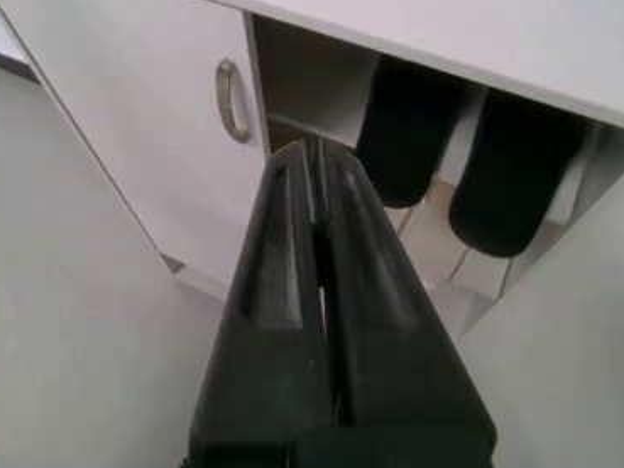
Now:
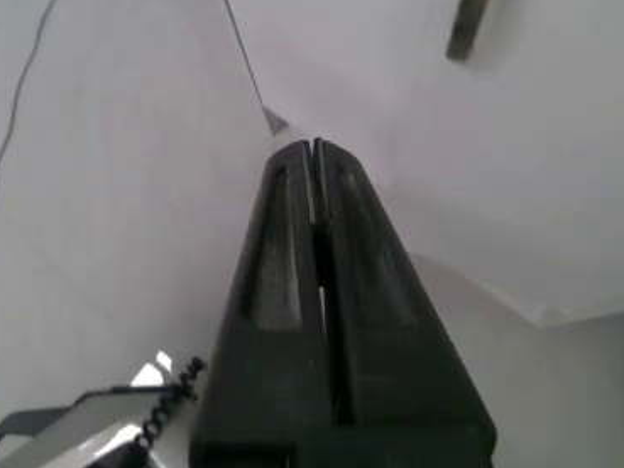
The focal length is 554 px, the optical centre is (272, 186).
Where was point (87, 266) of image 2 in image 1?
[10, 435]
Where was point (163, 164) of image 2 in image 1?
[76, 319]
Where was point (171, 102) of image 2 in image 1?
[77, 259]
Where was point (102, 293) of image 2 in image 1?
[28, 459]
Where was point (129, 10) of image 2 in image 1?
[28, 182]
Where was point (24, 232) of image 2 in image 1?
out of view
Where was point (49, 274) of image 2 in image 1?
out of view
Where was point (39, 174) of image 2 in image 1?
out of view
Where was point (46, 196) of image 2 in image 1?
out of view
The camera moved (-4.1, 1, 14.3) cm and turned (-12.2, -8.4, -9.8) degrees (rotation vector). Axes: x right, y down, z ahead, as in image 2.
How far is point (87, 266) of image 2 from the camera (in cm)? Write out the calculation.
Same point in image 1: (10, 435)
Lens distortion: small
With the camera's turn undone = (10, 435) rotated by (12.2, 8.4, 9.8) degrees = (91, 259)
Disparity in y = 259 - 266 = -7 px, too small to triangulate
Estimated depth ≈ 110.8 cm
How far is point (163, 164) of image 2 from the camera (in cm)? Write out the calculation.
Same point in image 1: (76, 319)
Lens distortion: small
With the camera's turn undone = (76, 319) rotated by (12.2, 8.4, 9.8) degrees = (158, 170)
Disparity in y = 170 - 164 = 6 px, too small to triangulate
Estimated depth ≈ 111.9 cm
